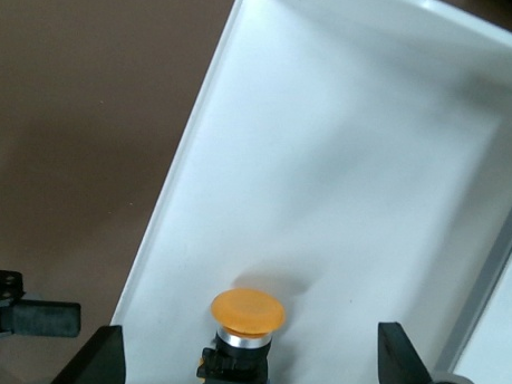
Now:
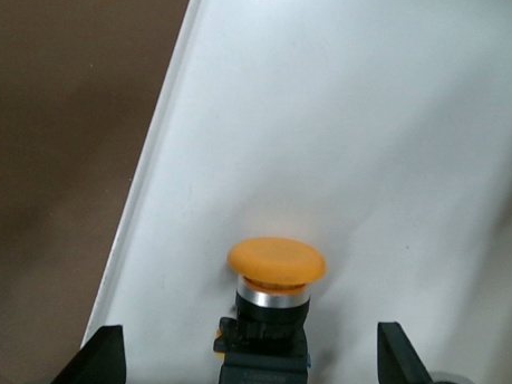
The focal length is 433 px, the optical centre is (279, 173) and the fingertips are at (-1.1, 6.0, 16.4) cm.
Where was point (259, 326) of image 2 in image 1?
[231, 360]
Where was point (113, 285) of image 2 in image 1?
[121, 317]
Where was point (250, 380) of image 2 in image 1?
out of view
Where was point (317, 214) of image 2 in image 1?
[281, 273]
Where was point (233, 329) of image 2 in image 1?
[212, 359]
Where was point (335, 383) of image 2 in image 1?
out of view
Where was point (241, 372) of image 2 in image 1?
out of view
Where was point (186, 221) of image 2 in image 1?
[181, 272]
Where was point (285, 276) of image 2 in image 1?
[252, 326]
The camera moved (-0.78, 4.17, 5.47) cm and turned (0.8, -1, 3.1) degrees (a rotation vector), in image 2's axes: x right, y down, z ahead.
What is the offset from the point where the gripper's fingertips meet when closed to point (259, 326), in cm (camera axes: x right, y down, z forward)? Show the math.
In image 1: (231, 360)
Lens distortion: small
Corrected for the turn = (231, 360) rotated by (-0.8, 1, -3.1) degrees = (249, 369)
Disparity in y = 369 − 326 = 43 px
Pixels from centre = 369 − 173 = 196 px
Depth = (focal length × move down − pixels from centre × move ahead) ÷ disparity = (433 × 4.17 − 196 × 5.47) ÷ 43 = (1805.61 − 1072.12) ÷ 43 = 733.49 ÷ 43 = 17.1 cm
Right of the camera = (x − centre x) × depth ÷ focal length = (259 − 279) × 17.1 ÷ 433 = -0.8 cm
Down from the camera = (y − centre y) × depth ÷ focal length = (326 − 173) × 17.1 ÷ 433 = 6.0 cm
From the fingertips = (right, down, depth) − fingertips = (-0.8, 6.0, 17.1) − (-1.1, 6.0, 16.4) = (0.3, 0.0, 0.7) cm
Between the fingers? maybe
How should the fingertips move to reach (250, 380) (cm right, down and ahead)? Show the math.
In image 1: out of view, so can't triangulate
Depth by eye ≈ 17.0 cm
Right of the camera = (x − centre x) × depth ÷ focal length = (250 − 279) × 17.0 ÷ 433 = -1.1 cm
Down from the camera = (y − centre y) × depth ÷ focal length = (380 − 173) × 17.0 ÷ 433 = 8.1 cm
From the fingertips = (right, down, depth) − fingertips = (-1.1, 8.1, 17.0) − (-1.1, 6.0, 16.4) = (0.0, 2.1, 0.6) cm
Between the fingers? no
